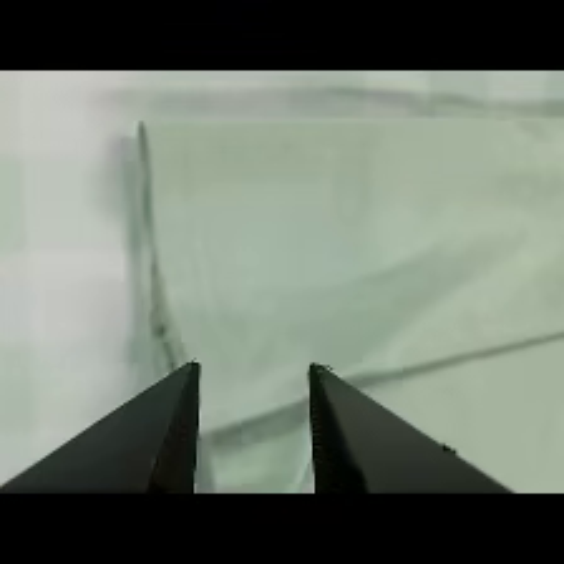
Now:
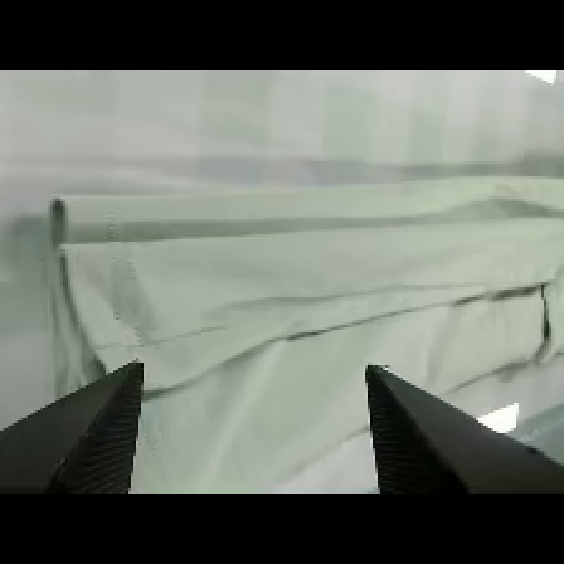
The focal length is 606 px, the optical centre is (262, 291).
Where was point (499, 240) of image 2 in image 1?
out of view
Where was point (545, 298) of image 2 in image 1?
out of view
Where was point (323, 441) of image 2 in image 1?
[443, 389]
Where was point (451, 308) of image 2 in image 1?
out of view
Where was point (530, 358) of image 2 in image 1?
out of view
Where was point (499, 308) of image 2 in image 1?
out of view
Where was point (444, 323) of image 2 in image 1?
out of view
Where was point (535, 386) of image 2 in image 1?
out of view
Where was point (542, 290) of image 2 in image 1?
out of view
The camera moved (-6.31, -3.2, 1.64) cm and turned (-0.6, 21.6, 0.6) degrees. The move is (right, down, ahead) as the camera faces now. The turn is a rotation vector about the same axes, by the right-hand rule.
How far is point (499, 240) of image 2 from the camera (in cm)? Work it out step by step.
In image 1: out of view, so can't triangulate
Estimated depth ≈ 44.7 cm
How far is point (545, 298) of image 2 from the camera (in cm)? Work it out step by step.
In image 1: out of view, so can't triangulate
Estimated depth ≈ 51.7 cm
